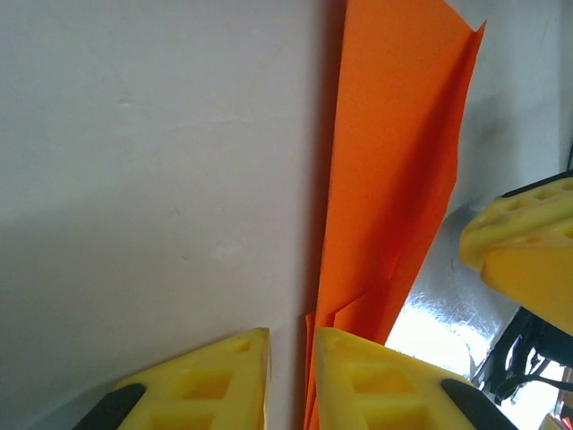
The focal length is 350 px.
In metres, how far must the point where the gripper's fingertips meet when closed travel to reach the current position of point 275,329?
0.016

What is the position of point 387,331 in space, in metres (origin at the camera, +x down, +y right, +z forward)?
(0.049, 0.042, 0.148)

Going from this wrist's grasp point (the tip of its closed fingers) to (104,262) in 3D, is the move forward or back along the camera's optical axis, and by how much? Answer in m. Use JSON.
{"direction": "back", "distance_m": 0.023}

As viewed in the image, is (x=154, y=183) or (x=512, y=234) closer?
(x=154, y=183)

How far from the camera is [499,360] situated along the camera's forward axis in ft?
1.000

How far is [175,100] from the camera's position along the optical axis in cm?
7.4

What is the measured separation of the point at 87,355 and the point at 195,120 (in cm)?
5.4

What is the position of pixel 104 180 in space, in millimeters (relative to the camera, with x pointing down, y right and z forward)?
(-7, -35, 67)

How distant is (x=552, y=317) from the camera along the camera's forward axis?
0.369 ft

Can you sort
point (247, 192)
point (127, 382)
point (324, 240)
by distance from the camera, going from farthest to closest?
1. point (324, 240)
2. point (247, 192)
3. point (127, 382)

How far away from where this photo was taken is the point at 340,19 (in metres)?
0.101

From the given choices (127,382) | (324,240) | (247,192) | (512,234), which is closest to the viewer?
(127,382)

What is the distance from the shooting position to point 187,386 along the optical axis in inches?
2.82

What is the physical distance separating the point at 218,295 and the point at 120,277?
0.026 meters

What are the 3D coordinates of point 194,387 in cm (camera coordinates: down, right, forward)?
(3.6, -1.9, 7.3)

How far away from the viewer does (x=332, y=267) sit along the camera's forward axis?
119 millimetres

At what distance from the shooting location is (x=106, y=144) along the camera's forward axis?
0.218 feet

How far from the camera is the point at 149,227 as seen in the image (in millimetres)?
75

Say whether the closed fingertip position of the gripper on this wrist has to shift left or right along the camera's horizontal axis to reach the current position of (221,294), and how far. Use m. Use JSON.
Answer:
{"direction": "left", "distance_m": 0.019}

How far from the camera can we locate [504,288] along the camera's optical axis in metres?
0.122

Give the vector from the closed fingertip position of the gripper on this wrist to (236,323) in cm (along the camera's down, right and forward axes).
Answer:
(-0.5, -1.5, 0.4)

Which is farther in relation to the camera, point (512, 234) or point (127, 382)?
point (512, 234)

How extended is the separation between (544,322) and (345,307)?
0.319 meters

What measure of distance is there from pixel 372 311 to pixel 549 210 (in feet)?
0.263

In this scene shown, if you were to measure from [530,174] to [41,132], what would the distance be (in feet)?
1.011

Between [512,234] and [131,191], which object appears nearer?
[131,191]

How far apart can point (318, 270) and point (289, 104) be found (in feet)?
0.177
